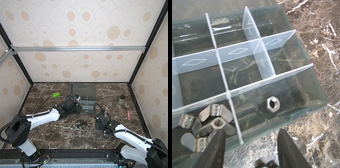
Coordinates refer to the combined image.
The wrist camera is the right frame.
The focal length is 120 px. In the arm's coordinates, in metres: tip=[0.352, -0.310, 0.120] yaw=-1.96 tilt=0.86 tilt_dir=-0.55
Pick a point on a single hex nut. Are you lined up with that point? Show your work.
Single hex nut: at (272, 104)
Where the gripper would land if lowered straight down: (242, 131)
Offset right in the image ≈ 0.061 m
Offset up in the image ≈ 0.036 m
Image right, in the arm's axes = (cos(yaw), sin(yaw)) = (cos(-1.96), sin(-1.96)) = (-0.379, -0.925)
Image up, in the arm's axes = (-sin(yaw), cos(yaw)) = (0.925, -0.379)
Move = offset right × image right + offset up × image up = 0.061 × (-0.379, -0.925) + 0.036 × (0.925, -0.379) = (0.010, -0.070) m
Goal = tip + move = (0.352, -0.310) + (0.010, -0.070) = (0.362, -0.380) m
Length of the move = √(0.010² + (-0.070)²) = 0.071 m
Lined up (within 0.02 m)? 0.071 ≥ 0.02, so no
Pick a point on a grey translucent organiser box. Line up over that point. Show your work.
Grey translucent organiser box: at (317, 82)
Where the gripper would land if lowered straight down: (242, 131)
Offset right in the image ≈ 0.126 m
Offset up in the image ≈ 0.066 m
Image right, in the arm's axes = (cos(yaw), sin(yaw)) = (cos(-1.96), sin(-1.96)) = (-0.379, -0.925)
Image up, in the arm's axes = (-sin(yaw), cos(yaw)) = (0.925, -0.379)
Move = offset right × image right + offset up × image up = 0.126 × (-0.379, -0.925) + 0.066 × (0.925, -0.379) = (0.013, -0.142) m
Goal = tip + move = (0.352, -0.310) + (0.013, -0.142) = (0.365, -0.452) m
Length of the move = √(0.013² + (-0.142)²) = 0.143 m
Already lined up (within 0.02 m)? 0.143 ≥ 0.02, so no
